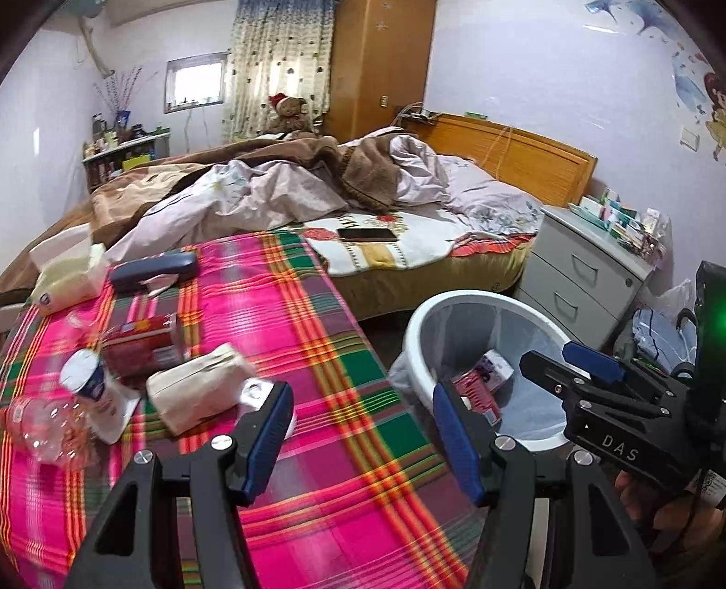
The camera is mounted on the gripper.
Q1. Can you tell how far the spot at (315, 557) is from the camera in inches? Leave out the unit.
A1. 4.7

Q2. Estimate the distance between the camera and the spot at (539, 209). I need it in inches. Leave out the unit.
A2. 35.7

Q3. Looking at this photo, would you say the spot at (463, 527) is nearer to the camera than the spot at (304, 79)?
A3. yes

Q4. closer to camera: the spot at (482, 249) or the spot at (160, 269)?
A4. spot at (160, 269)

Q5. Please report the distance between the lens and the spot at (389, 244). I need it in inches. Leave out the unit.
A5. 29.3

